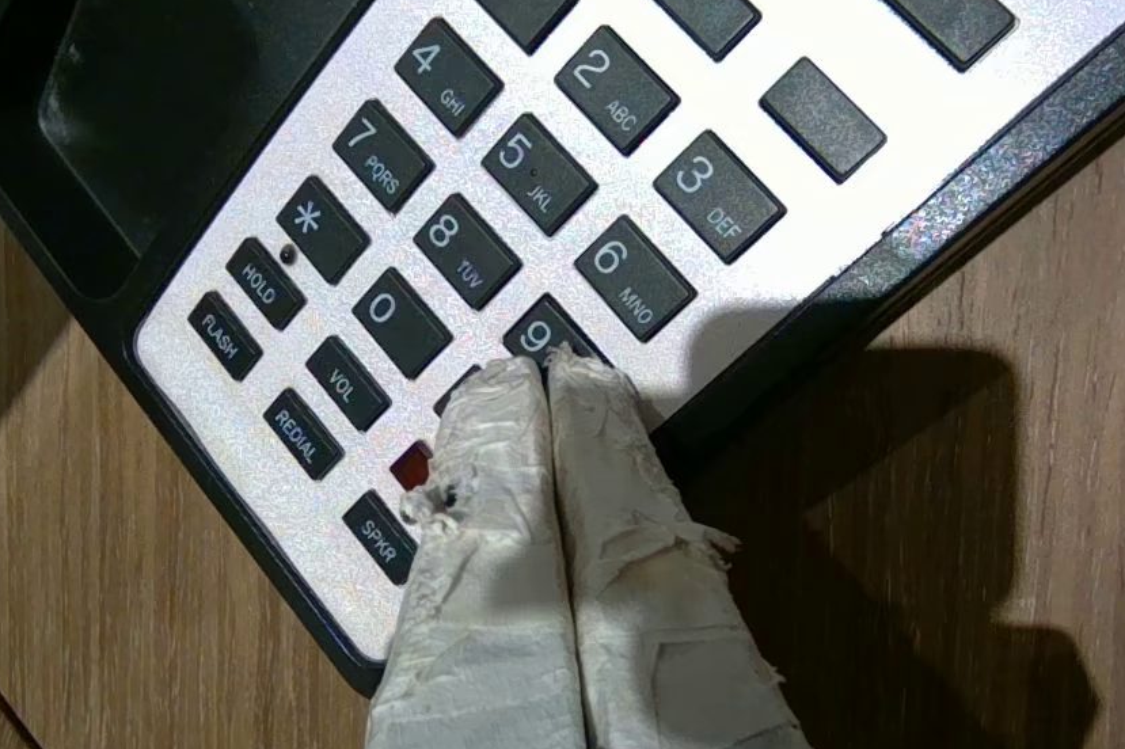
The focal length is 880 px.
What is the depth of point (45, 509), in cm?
20.9
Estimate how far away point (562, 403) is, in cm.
11.0
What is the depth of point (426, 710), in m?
0.074
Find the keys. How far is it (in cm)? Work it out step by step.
Location: (466, 248)
Edge pixels: (434, 216), (500, 289)
Apparent size = √((500 - 434)² + (289 - 216)²) = 98 px
True size ≈ 1.4 cm
Depth = focal length × true size / apparent size = 880 × 1.4 / 98 = 12.6 cm
